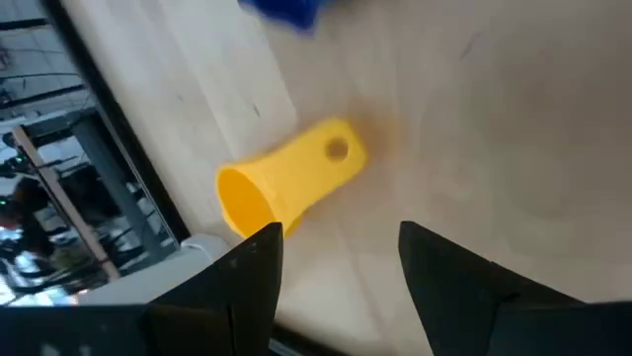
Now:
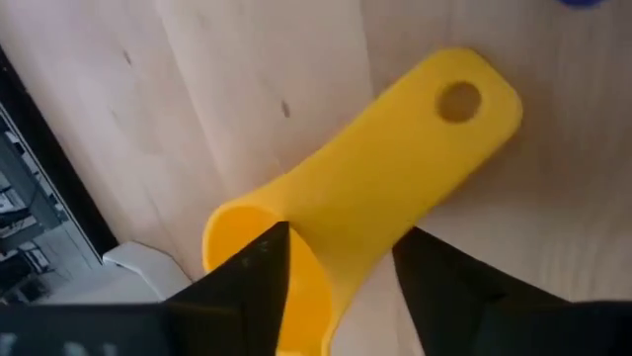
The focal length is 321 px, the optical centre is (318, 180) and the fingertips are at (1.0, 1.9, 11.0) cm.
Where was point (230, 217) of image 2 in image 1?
[229, 175]
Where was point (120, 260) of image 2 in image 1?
[190, 242]
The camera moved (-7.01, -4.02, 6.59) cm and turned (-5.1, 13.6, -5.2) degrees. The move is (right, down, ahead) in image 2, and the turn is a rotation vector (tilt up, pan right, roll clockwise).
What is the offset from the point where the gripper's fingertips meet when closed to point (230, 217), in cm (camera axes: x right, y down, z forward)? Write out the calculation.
Match in image 1: (229, 175)
Lens distortion: small
Corrected for the turn = (229, 175) rotated by (5.1, -13.6, 5.2) degrees = (141, 132)
Disparity in x = 141 - 230 = -89 px
Pixels from centre = 141 - 318 = -177 px
Depth = (focal length · move right - pixels from centre · move ahead) / disparity = (321 · (-7.01) - (-177) · 6.59) / (-89) = (-2250.21 - (-1166.43)) / (-89) = -1083.78 / (-89) = 12.2 cm
Right of the camera = (x - centre x) · depth / focal length = (230 - 318) · 12.2 / 321 = -3.3 cm
Down from the camera = (y - centre y) · depth / focal length = (217 - 180) · 12.2 / 321 = 1.4 cm
From the fingertips = (right, down, depth) - fingertips = (-3.3, 1.4, 12.2) - (1.0, 1.9, 11.0) = (-4.3, -0.5, 1.2) cm
Between the fingers? maybe
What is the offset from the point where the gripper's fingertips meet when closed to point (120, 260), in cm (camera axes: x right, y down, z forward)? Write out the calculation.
Match in image 1: (190, 242)
Lens distortion: small
Corrected for the turn = (190, 242) rotated by (5.1, -13.6, 5.2) degrees = (88, 202)
Disparity in y = 202 - 260 = -58 px
Pixels from centre = 202 - 180 = 22 px
Depth = (focal length · move down - pixels from centre · move ahead) / disparity = (321 · (-4.02) - 22 · 6.59) / (-58) = (-1290.42 - 144.98) / (-58) = -1435.4 / (-58) = 24.7 cm
Right of the camera ≈ -15.4 cm
Down from the camera ≈ 6.2 cm
From the fingertips = (right, down, depth) - fingertips = (-15.4, 6.2, 24.7) - (1.0, 1.9, 11.0) = (-16.4, 4.3, 13.7) cm
Between the fingers? no
